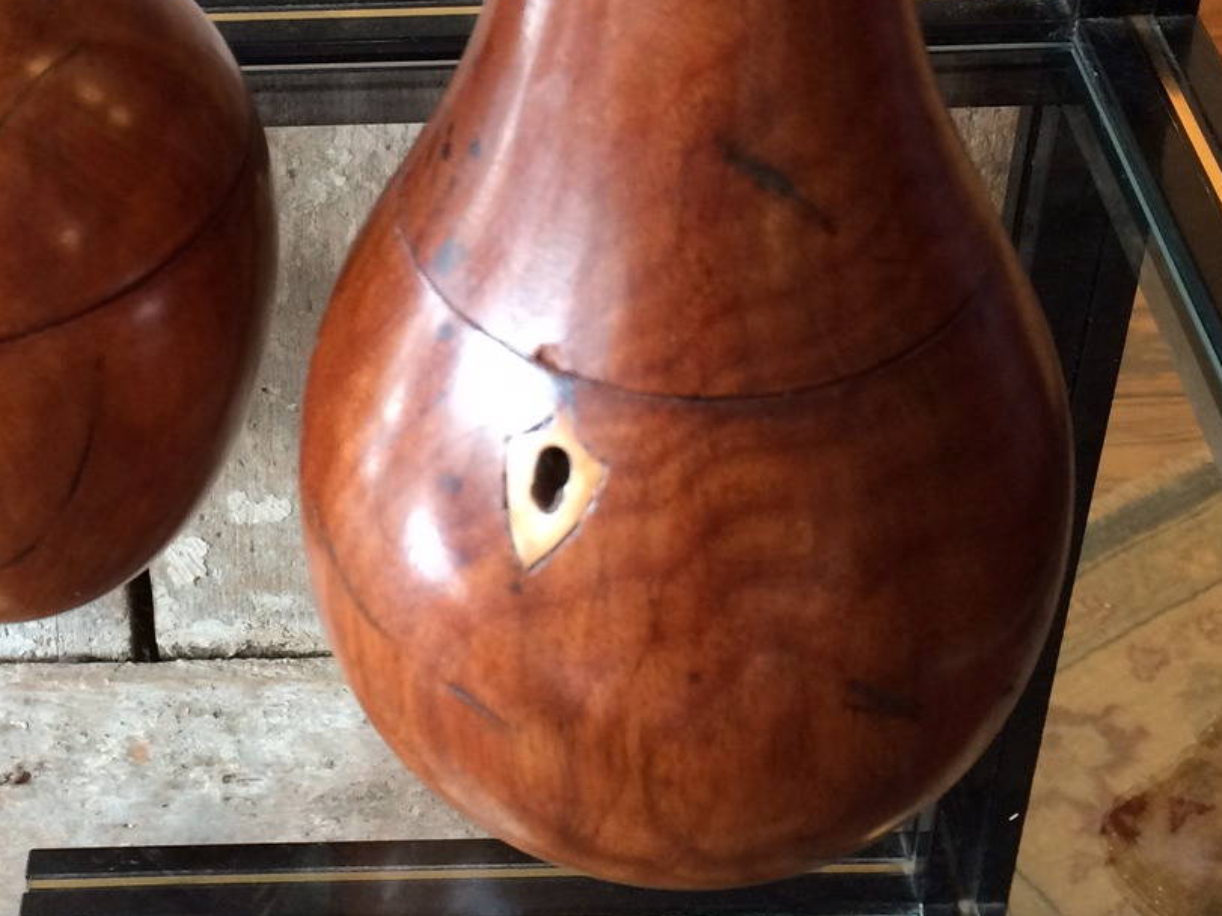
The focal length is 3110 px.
For a two-finger grasp, how wide is the bone keyhole escutcheon at column 547, row 488? Tell me briefly.
About 1 cm.
Give the true size of the bone keyhole escutcheon at column 547, row 488 along its longest axis. Tell me briefly.
Estimated 2 cm.
